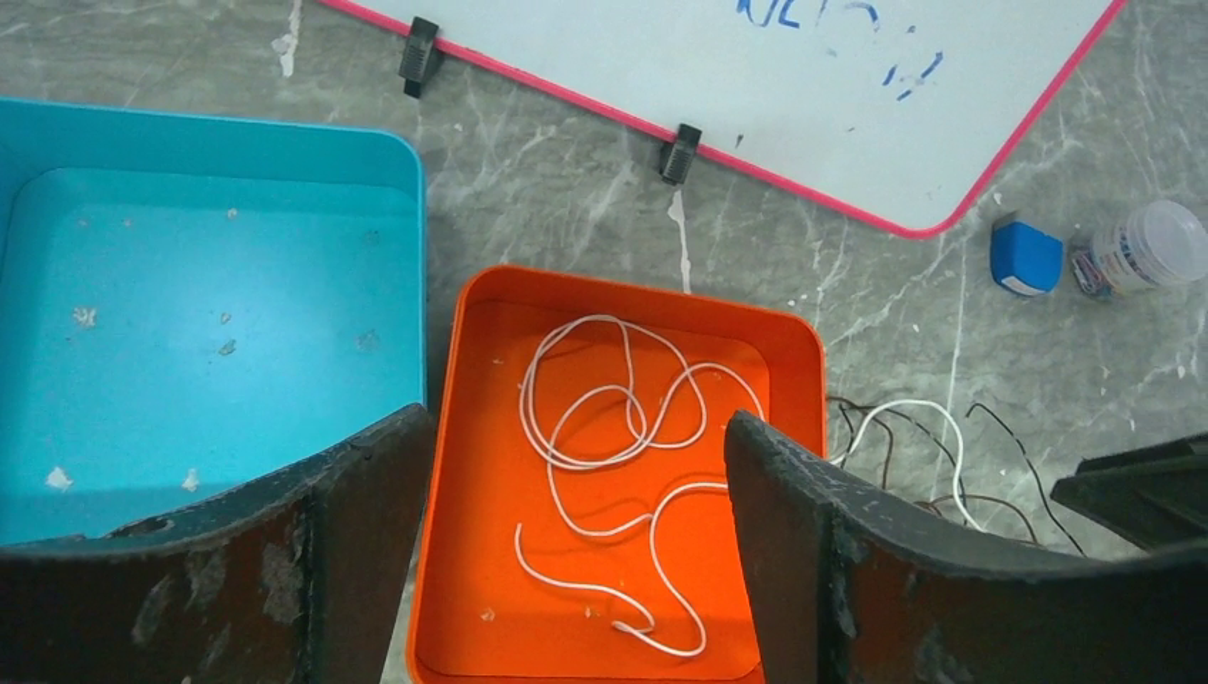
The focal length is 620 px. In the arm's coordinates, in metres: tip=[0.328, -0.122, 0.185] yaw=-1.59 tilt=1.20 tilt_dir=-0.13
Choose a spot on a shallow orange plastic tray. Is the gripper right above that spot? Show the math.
Shallow orange plastic tray: pixel (477, 570)
Where the gripper would land: (494, 477)
Gap right in the picture ≈ -0.005 m
Gap up in the picture ≈ -0.045 m
Picture right, in the arm's axes = (cos(yaw), sin(yaw)) = (cos(-1.59), sin(-1.59)) = (-0.019, -1.000)
Picture up, in the arm's axes = (-sin(yaw), cos(yaw)) = (1.000, -0.019)
Move = gap right * picture right + gap up * picture up = -0.005 * (-0.019, -1.000) + (-0.045) * (1.000, -0.019) = (-0.045, 0.006) m
New position = tip + move = (0.328, -0.122) + (-0.045, 0.006) = (0.283, -0.116) m
Length of the move = sqrt((-0.045)^2 + 0.006^2) = 0.045 m
Lined up (within 0.02 m)? 0.045 >= 0.02, so no
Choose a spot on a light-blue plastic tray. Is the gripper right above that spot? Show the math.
Light-blue plastic tray: pixel (214, 285)
Where the gripper would land: (494, 477)
Gap right in the picture ≈ -0.142 m
Gap up in the picture ≈ 0.084 m
Picture right, in the arm's axes = (cos(yaw), sin(yaw)) = (cos(-1.59), sin(-1.59)) = (-0.019, -1.000)
Picture up, in the arm's axes = (-sin(yaw), cos(yaw)) = (1.000, -0.019)
Move = gap right * picture right + gap up * picture up = -0.142 * (-0.019, -1.000) + 0.084 * (1.000, -0.019) = (0.087, 0.140) m
New position = tip + move = (0.328, -0.122) + (0.087, 0.140) = (0.415, 0.018) m
Length of the move = sqrt(0.087^2 + 0.140^2) = 0.165 m
Lined up (within 0.02 m)? 0.165 >= 0.02, so no
